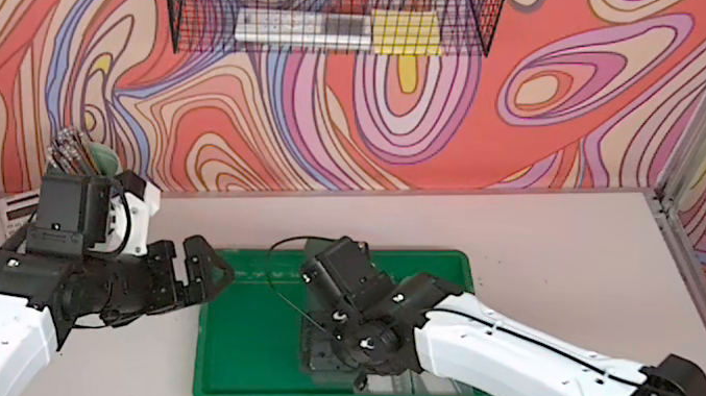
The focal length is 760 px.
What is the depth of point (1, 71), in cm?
109.1
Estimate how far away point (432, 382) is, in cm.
99.5
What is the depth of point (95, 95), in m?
1.127
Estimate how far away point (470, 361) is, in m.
0.613
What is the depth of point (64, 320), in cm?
59.6
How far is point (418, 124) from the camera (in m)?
1.175
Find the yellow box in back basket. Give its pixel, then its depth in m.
(420, 32), 0.938 m
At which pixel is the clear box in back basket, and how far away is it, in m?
(292, 29), 0.835 m
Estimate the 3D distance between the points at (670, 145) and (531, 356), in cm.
80.6
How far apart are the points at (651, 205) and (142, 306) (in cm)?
90.1
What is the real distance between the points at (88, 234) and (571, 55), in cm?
77.3
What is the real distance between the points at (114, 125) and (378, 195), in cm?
44.0
